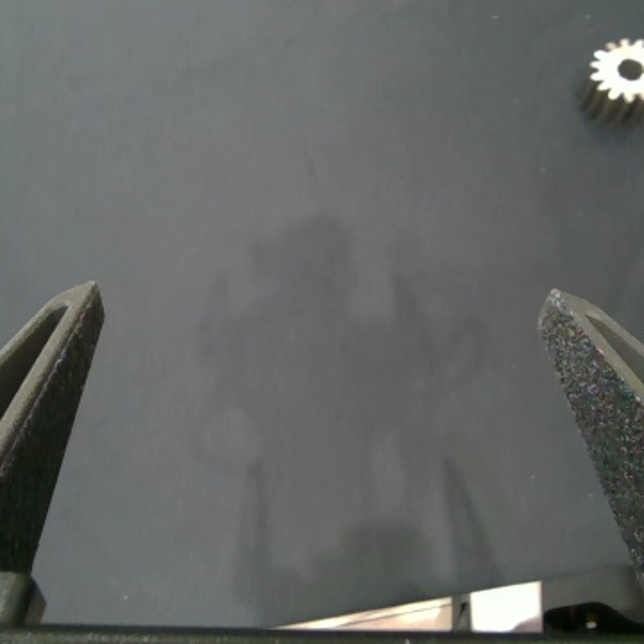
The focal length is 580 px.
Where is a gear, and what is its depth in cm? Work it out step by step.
Location: (628, 79)
Edge pixels: (619, 121), (639, 40)
Apparent span = √((639 - 619)² + (121 - 40)²) = 83 px
Real span ≈ 4.5 cm
Depth = focal length · real span / apparent span = 580 · 4.5 / 83 = 31.4 cm
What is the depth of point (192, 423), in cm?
33.2
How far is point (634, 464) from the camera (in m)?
0.092
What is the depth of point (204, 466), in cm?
32.4
